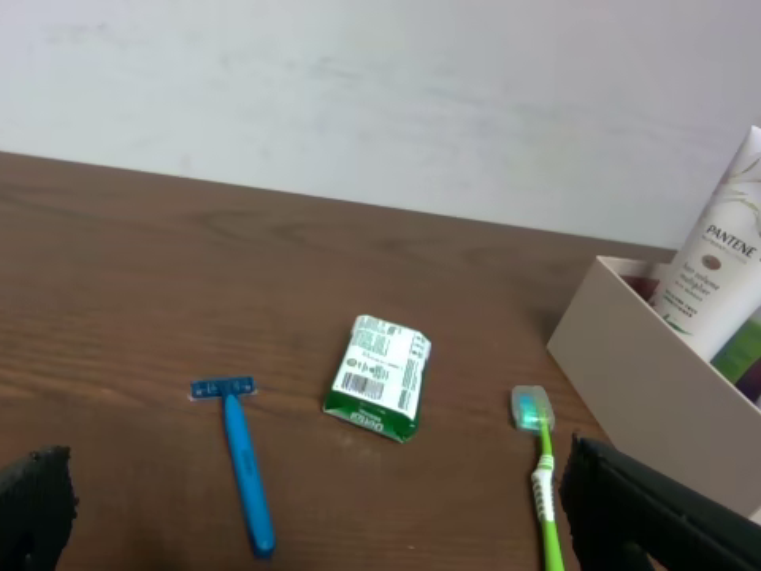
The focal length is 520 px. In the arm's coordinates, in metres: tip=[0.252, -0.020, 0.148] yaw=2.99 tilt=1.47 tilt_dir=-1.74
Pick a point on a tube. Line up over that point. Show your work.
Tube: at (745, 245)
Spot straight below the gripper: below the image
Error right in the image ≈ 0.263 m
Error up in the image ≈ 0.206 m
Image right, in the arm's axes = (cos(yaw), sin(yaw)) = (cos(2.99), sin(2.99)) = (-0.989, 0.151)
Image up, in the arm's axes = (-sin(yaw), cos(yaw)) = (-0.151, -0.989)
Move = error right * image right + error up * image up = 0.263 * (-0.989, 0.151) + 0.206 * (-0.151, -0.989) = (-0.291, -0.164) m
Target = tip + move = (0.252, -0.020) + (-0.291, -0.164) = (-0.039, -0.184) m
Distance to move = sqrt((-0.291)^2 + (-0.164)^2) = 0.334 m
Lined up before moving (within 0.02 m)? 0.334 >= 0.02, so no
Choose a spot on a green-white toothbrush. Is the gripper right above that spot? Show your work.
Green-white toothbrush: at (531, 405)
Spot straight below the gripper: below the image
Error right in the image ≈ 0.188 m
Error up in the image ≈ 0.196 m
Image right, in the arm's axes = (cos(yaw), sin(yaw)) = (cos(2.99), sin(2.99)) = (-0.989, 0.151)
Image up, in the arm's axes = (-sin(yaw), cos(yaw)) = (-0.151, -0.989)
Move = error right * image right + error up * image up = 0.188 * (-0.989, 0.151) + 0.196 * (-0.151, -0.989) = (-0.216, -0.165) m
Target = tip + move = (0.252, -0.020) + (-0.216, -0.165) = (0.036, -0.185) m
Distance to move = sqrt((-0.216)^2 + (-0.165)^2) = 0.272 m
Lined up (within 0.02 m)? 0.272 >= 0.02, so no
